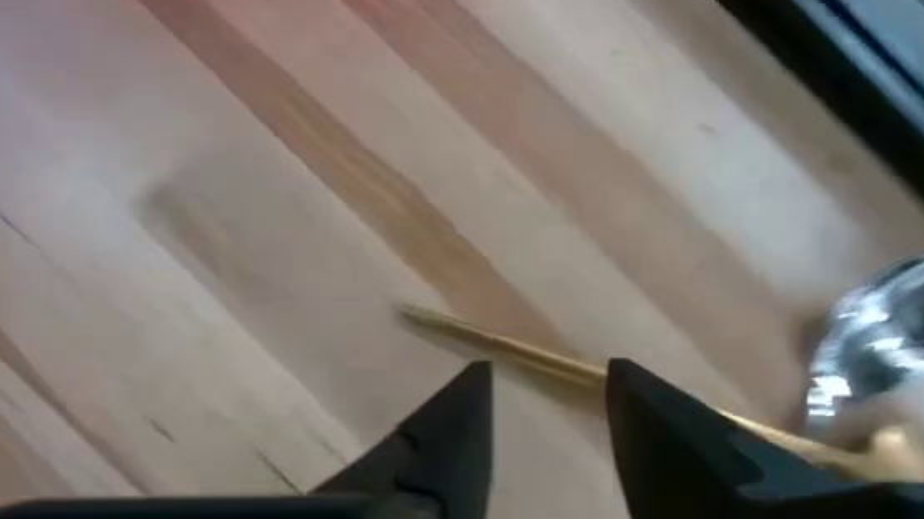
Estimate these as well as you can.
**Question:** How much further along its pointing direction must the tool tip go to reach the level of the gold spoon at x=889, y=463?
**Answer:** 0.05 metres

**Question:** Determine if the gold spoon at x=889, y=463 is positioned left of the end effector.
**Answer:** nope

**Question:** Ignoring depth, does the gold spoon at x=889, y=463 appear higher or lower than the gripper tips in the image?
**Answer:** lower

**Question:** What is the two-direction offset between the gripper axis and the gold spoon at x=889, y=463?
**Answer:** 0.11 metres to the right / 0.06 metres down

